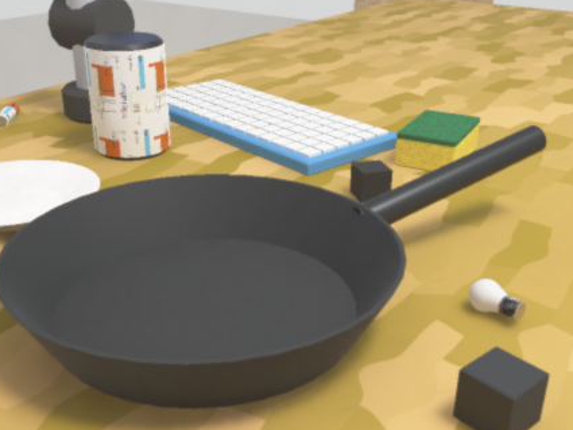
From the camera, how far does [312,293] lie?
46.4 centimetres

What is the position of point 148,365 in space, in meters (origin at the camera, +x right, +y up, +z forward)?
(-0.063, -0.069, 0.328)

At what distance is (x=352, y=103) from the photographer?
89.4 centimetres

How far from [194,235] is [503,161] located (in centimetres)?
23.5

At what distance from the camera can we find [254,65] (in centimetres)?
107.7

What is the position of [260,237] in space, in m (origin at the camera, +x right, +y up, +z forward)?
(-0.019, -0.017, 0.531)

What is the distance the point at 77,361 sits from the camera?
34.9 centimetres

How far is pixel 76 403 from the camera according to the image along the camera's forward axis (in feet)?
1.207

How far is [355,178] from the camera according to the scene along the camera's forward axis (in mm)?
616

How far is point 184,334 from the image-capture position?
0.419m

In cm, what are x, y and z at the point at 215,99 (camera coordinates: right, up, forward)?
(-8.3, 13.4, 84.1)

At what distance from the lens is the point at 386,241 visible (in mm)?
454

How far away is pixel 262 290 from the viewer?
467 mm
